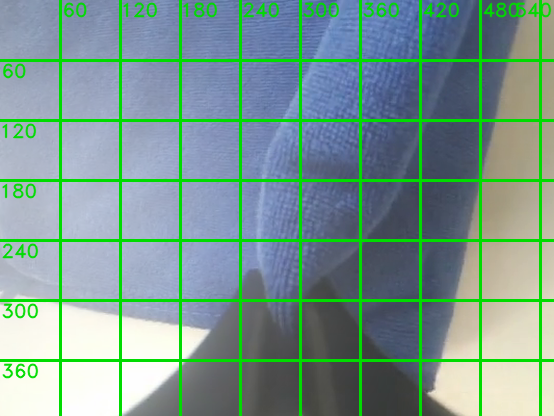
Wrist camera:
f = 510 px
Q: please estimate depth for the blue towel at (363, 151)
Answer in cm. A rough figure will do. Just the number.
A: 11
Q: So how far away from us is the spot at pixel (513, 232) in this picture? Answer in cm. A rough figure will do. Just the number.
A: 17
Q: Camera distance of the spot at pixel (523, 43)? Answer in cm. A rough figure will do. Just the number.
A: 16
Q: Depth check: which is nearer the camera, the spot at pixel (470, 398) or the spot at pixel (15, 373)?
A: spot at pixel (470, 398)
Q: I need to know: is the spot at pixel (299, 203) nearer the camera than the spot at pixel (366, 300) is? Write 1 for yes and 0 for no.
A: 1
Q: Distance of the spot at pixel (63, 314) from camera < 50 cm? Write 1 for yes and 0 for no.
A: 1
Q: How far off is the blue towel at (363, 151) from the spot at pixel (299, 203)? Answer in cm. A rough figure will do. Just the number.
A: 2
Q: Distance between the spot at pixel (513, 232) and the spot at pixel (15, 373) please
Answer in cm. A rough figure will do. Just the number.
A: 24
